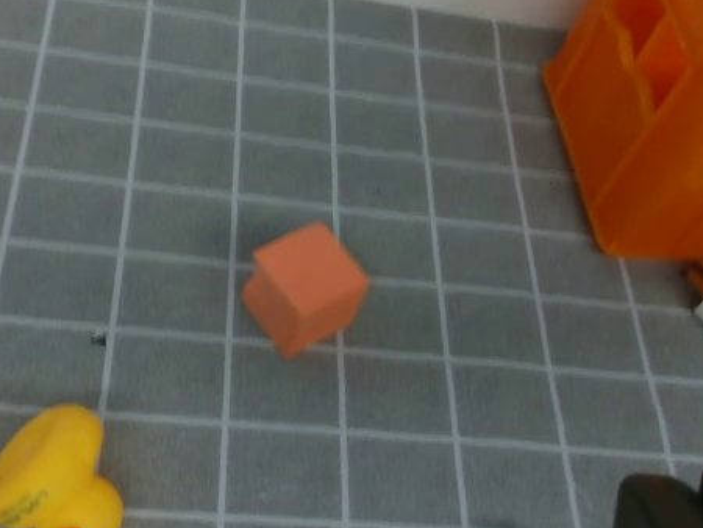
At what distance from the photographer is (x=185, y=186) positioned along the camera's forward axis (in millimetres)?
447

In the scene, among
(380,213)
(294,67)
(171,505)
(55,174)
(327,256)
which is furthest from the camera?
(294,67)

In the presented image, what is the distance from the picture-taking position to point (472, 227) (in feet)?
1.555

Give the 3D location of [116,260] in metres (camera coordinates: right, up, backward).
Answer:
(-0.104, 0.002, -0.414)

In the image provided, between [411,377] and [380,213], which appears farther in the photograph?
[380,213]

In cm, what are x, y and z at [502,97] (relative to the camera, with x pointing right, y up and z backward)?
(8.4, 9.3, -53.5)

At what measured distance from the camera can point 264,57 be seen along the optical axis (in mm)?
512

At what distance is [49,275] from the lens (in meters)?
0.402

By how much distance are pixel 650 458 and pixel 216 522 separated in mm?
194

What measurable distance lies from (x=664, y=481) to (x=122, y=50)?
0.434m

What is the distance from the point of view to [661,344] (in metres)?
0.457

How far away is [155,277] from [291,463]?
0.342ft

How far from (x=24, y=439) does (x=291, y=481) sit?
4.10 inches

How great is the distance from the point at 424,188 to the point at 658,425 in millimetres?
160

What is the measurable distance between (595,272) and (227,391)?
0.199 metres

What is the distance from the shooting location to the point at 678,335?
1.517ft

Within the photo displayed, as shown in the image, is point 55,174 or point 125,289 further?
point 55,174

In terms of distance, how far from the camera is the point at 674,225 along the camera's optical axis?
45.9 centimetres

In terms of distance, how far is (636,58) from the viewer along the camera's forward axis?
45.7 centimetres

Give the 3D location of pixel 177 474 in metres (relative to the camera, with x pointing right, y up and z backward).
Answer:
(-0.068, -0.082, -0.363)

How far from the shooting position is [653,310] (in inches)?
18.43

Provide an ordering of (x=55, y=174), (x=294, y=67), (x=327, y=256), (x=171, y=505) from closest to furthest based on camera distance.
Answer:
(x=171, y=505) < (x=327, y=256) < (x=55, y=174) < (x=294, y=67)
